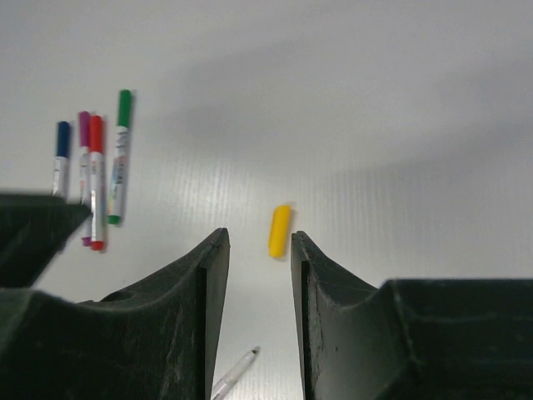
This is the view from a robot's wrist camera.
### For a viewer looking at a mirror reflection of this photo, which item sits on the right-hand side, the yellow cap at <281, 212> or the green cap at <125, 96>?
The green cap.

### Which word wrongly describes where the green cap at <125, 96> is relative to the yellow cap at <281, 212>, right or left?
Right.

